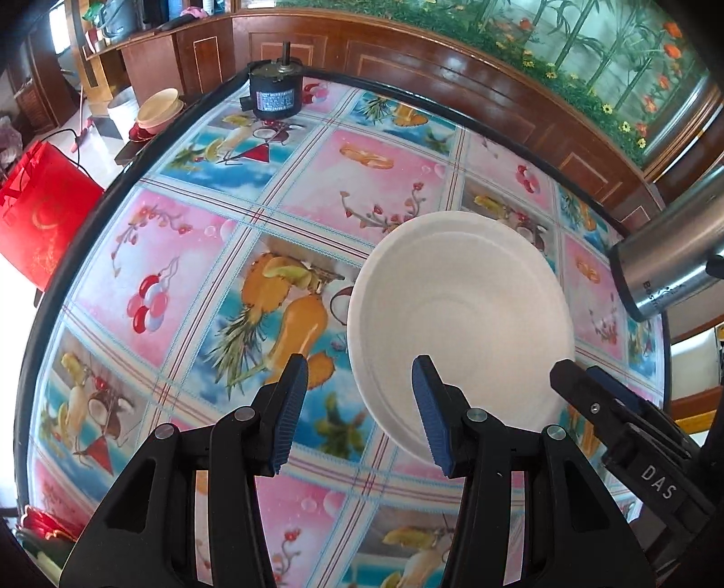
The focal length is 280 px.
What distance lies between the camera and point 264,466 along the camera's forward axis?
63mm

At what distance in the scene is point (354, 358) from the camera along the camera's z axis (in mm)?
124

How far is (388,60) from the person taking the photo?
70.1cm

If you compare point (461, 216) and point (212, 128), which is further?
point (212, 128)

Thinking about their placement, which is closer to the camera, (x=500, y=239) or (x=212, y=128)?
(x=500, y=239)

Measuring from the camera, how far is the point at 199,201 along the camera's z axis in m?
0.20

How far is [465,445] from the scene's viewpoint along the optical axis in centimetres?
6.9

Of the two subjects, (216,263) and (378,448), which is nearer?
(378,448)

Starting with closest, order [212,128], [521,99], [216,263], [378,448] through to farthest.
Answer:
[378,448], [216,263], [212,128], [521,99]

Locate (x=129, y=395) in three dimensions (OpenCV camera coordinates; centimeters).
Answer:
(-16.1, 7.0, 13.7)

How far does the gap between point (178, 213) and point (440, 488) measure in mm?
291

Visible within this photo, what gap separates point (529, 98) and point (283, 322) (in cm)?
104.6

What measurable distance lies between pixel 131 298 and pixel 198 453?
166mm

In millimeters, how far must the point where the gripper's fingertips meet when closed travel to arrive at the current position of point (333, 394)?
47

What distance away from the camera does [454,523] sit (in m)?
0.14

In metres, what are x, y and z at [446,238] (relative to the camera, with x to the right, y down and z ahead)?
(0.055, -0.037, 0.168)

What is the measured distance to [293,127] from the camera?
9.81 inches

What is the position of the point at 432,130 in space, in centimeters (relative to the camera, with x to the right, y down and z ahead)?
(8.7, -19.4, 27.8)

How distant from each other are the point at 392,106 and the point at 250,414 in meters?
0.34

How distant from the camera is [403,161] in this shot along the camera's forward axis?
25.1 cm

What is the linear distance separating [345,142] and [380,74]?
0.82 m

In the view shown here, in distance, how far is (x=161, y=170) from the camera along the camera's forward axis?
20.7cm

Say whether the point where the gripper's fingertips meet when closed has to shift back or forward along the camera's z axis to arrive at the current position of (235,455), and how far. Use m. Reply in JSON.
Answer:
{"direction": "back", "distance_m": 0.072}

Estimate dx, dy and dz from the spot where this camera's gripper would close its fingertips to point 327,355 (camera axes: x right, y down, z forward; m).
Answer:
(-0.020, 0.003, 0.044)

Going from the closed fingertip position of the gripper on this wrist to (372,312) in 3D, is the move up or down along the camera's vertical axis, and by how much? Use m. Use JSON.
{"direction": "up", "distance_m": 0.026}

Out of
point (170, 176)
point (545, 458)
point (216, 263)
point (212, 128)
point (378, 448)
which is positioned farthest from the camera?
point (212, 128)

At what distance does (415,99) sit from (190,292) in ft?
1.12
